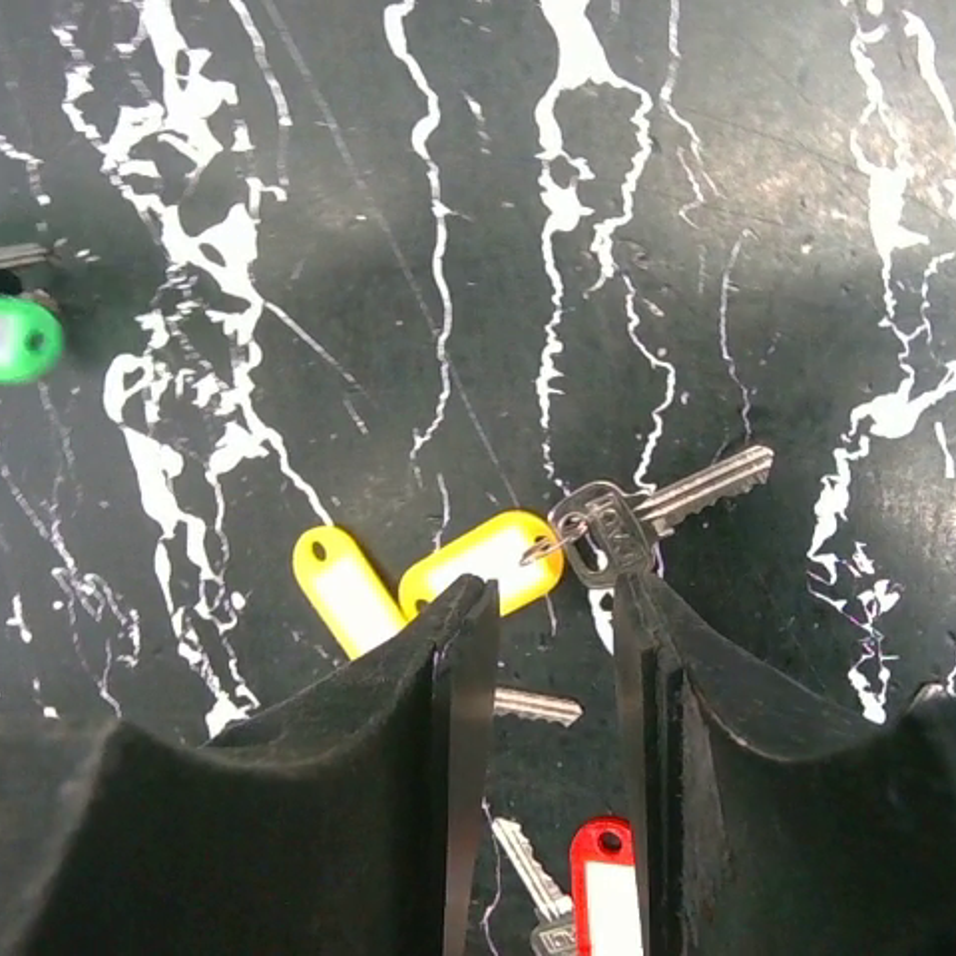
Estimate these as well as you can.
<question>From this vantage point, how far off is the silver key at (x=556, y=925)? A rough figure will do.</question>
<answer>around 0.21 metres</answer>
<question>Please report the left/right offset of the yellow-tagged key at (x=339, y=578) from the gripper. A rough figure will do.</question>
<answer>0.05 metres to the left</answer>
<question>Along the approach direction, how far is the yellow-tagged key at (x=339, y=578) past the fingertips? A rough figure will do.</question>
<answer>around 0.03 metres</answer>
